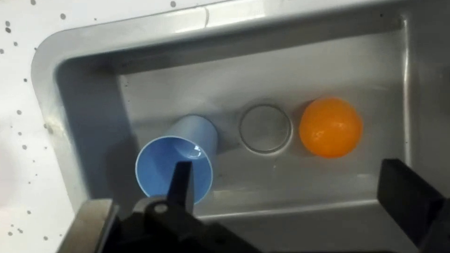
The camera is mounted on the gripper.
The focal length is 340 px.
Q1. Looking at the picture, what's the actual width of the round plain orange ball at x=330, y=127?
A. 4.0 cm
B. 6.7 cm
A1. A.

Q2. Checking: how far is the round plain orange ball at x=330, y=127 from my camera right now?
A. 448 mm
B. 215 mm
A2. B.

